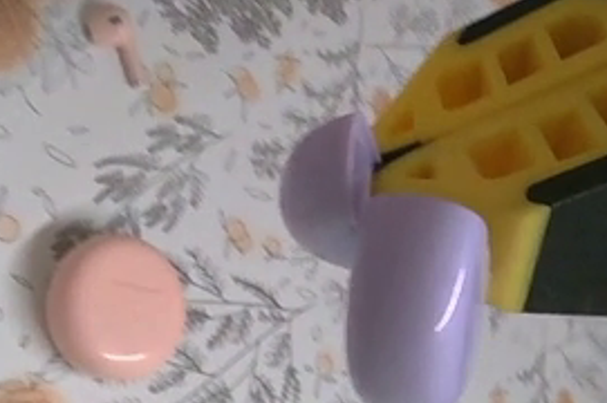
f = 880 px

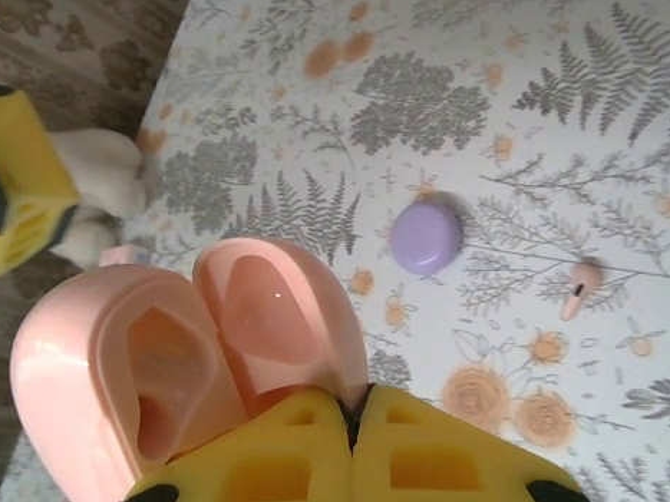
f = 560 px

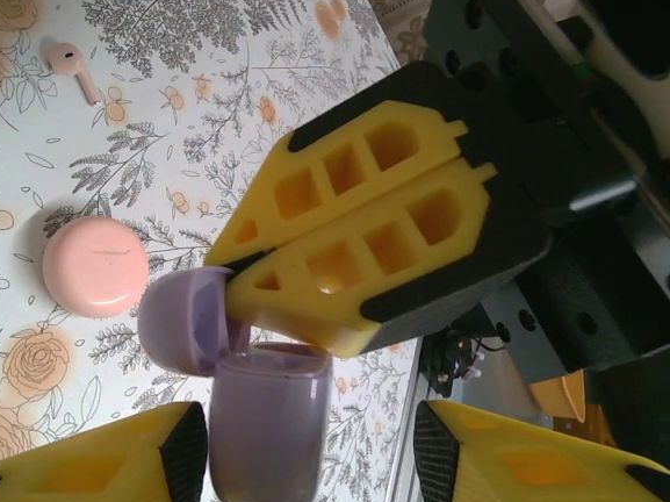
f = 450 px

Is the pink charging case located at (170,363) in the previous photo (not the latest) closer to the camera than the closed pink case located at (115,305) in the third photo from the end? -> yes
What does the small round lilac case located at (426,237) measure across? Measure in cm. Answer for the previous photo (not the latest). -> 4.8cm
